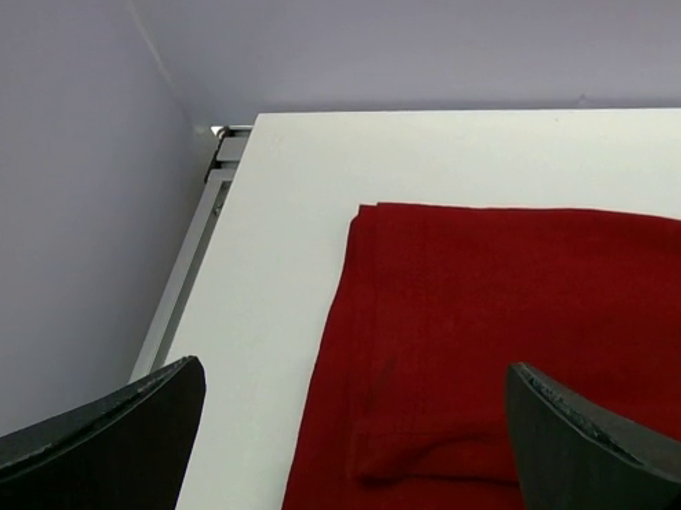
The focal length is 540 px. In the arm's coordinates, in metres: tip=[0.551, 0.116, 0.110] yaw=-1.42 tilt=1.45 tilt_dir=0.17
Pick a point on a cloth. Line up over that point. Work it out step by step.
Cloth: at (680, 324)
Going straight down, the gripper lands at: (388, 451)
Gap right in the picture ≈ 0.125 m
Gap up in the picture ≈ 0.056 m
Picture right, in the arm's axes = (cos(yaw), sin(yaw)) = (cos(-1.42), sin(-1.42)) = (0.150, -0.989)
Picture up, in the arm's axes = (-sin(yaw), cos(yaw)) = (0.989, 0.150)
Move = gap right · picture right + gap up · picture up = 0.125 · (0.150, -0.989) + 0.056 · (0.989, 0.150) = (0.074, -0.115) m
Target = tip + move = (0.551, 0.116) + (0.074, -0.115) = (0.625, 0.001) m
Distance to move = √(0.074² + (-0.115)²) = 0.137 m
Lined up to begin with (within 0.02 m)? 0.137 ≥ 0.02, so no
